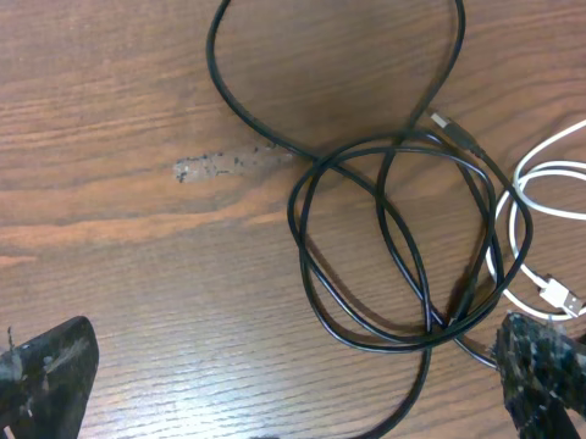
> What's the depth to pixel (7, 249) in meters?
0.258 m
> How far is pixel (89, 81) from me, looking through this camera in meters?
0.278 m
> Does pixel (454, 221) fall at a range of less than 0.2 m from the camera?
no
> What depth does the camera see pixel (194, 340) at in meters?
0.253 m
